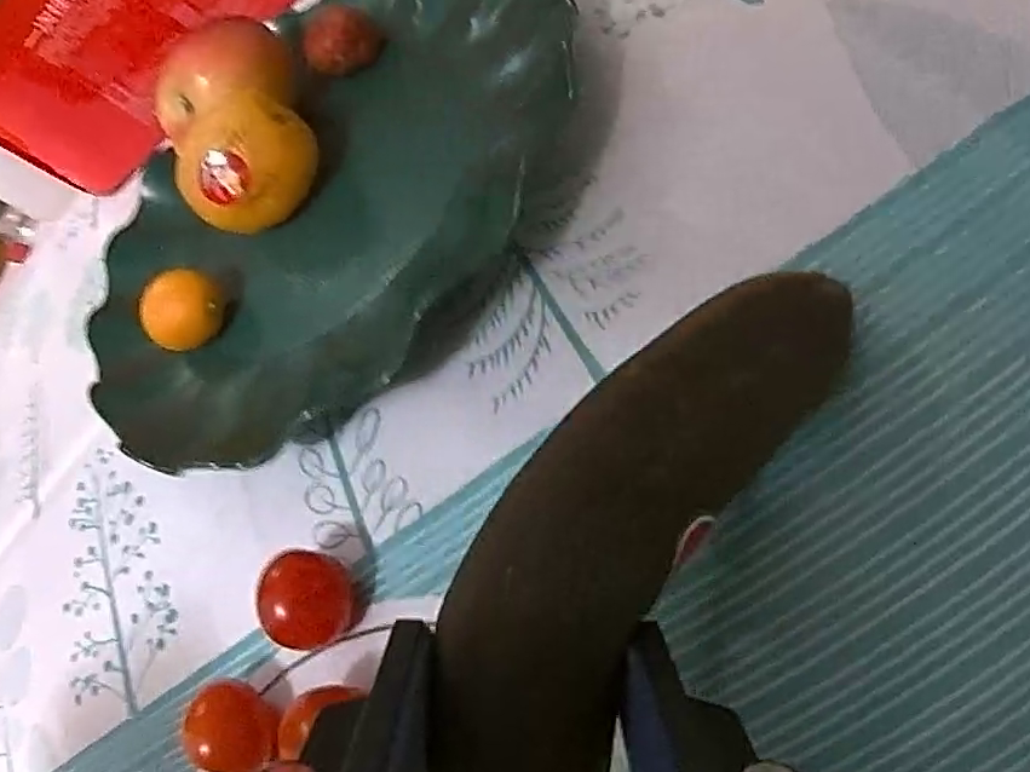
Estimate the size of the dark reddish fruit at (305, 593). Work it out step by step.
Actual span ~ 2.7 cm
Endpoints: (305, 549), (305, 649)
Span in pixels = 649 - 549 = 100 px
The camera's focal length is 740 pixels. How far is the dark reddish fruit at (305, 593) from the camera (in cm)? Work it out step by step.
Depth = focal length * actual span / span in pixels = 740 * 2.7 / 100 = 20.0 cm
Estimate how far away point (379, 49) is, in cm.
28.2
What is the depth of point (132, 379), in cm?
26.9
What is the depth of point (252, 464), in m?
0.206
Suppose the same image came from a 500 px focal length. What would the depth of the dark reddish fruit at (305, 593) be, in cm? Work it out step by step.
Depth = focal length * actual span / span in pixels = 500 * 2.7 / 100 = 13.5 cm
